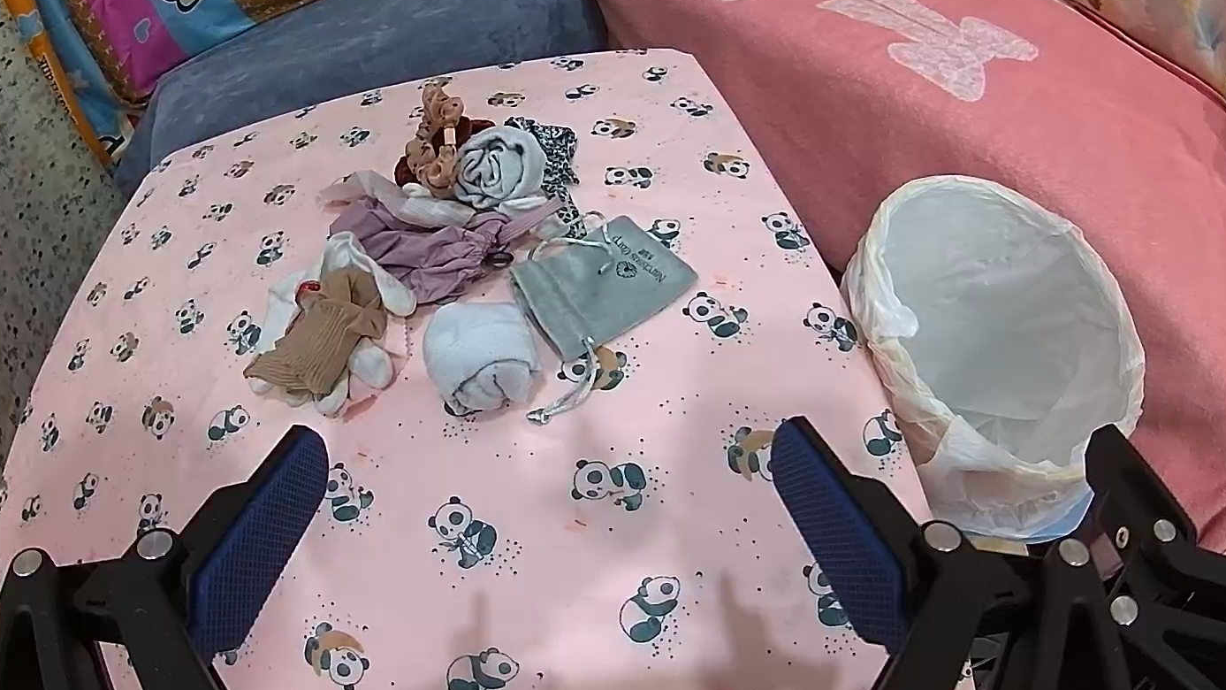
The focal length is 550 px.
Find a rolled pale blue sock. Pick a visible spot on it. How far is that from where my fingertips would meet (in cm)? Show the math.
Where the fingertips would meet: pixel (549, 411), depth ≈ 13.1 cm
Rolled pale blue sock: pixel (481, 356), depth ≈ 25.3 cm
Ahead = object depth - fingertip depth = 25.3 - 13.1 = 12.2 cm
Right of the fingertips ≈ -3.2 cm
Down from the fingertips ≈ 0.6 cm
Straight-line distance = √(ahead² + right² + down²) = √(12.2² + (-3.2)² + 0.6²) = 12.6 cm
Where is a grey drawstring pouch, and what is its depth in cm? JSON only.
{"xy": [600, 287], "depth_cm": 31.5}
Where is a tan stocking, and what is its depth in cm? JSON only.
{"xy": [317, 340], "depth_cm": 27.6}
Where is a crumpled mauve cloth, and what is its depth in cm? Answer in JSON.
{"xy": [423, 246], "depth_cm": 31.8}
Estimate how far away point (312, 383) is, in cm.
27.8
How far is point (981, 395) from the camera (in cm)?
38.2
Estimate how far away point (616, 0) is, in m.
0.684
